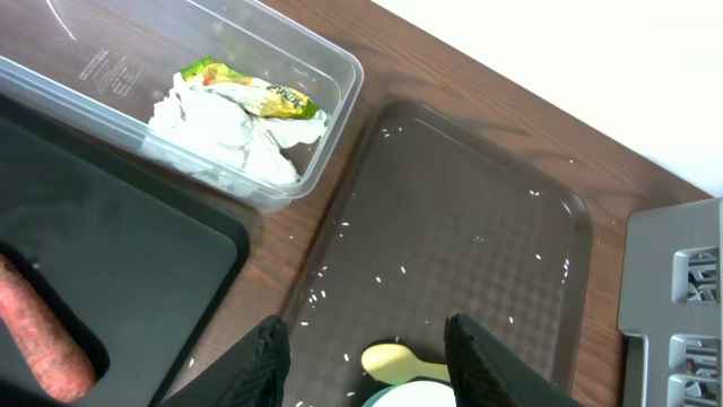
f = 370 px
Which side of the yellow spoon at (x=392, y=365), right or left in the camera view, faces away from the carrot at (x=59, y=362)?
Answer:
Right
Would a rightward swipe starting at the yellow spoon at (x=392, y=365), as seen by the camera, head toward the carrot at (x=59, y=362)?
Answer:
No
